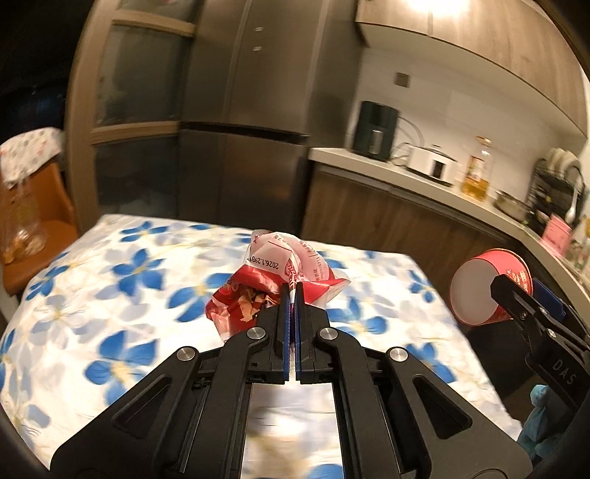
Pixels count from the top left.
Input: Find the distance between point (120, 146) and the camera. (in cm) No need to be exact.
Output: 76 cm.
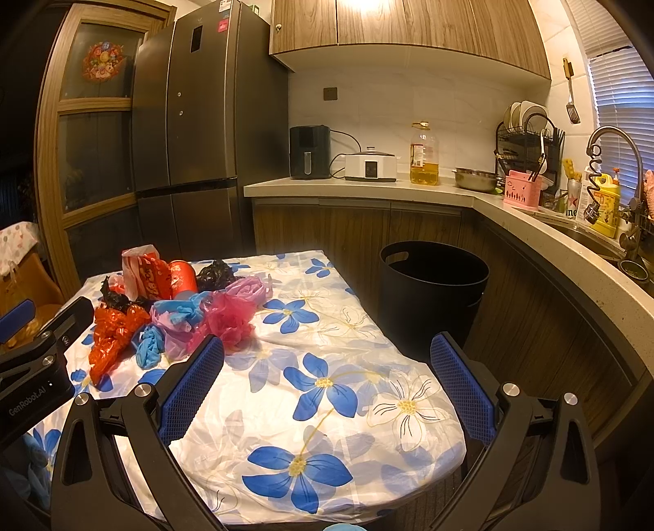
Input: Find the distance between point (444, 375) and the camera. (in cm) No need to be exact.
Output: 9 cm.
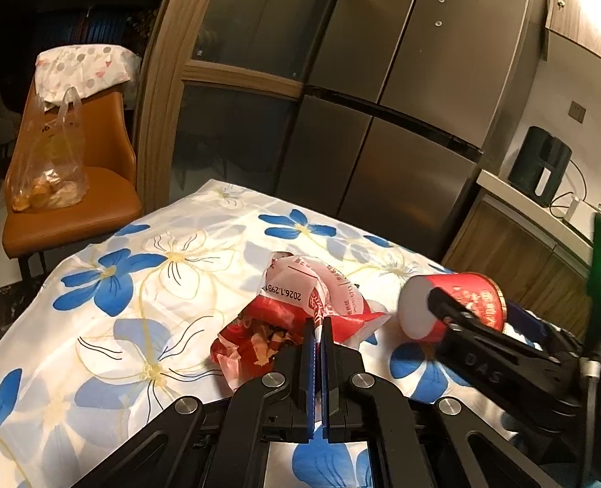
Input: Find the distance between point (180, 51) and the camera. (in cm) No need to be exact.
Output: 64 cm.
